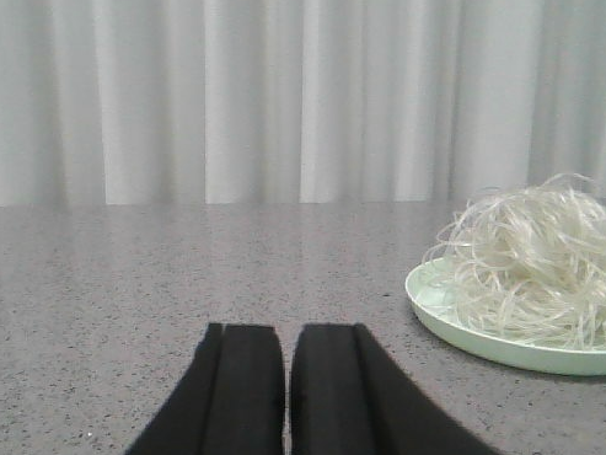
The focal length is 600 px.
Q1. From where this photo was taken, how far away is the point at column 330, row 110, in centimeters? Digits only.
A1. 77.8

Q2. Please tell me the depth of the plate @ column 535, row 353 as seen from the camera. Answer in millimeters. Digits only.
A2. 350

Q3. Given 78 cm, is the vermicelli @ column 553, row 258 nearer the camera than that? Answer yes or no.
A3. yes

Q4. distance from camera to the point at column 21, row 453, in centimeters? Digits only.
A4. 28.7

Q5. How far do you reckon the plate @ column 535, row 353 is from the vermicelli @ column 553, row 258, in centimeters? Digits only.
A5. 6.4

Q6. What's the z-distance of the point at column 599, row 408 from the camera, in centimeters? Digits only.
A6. 32.5

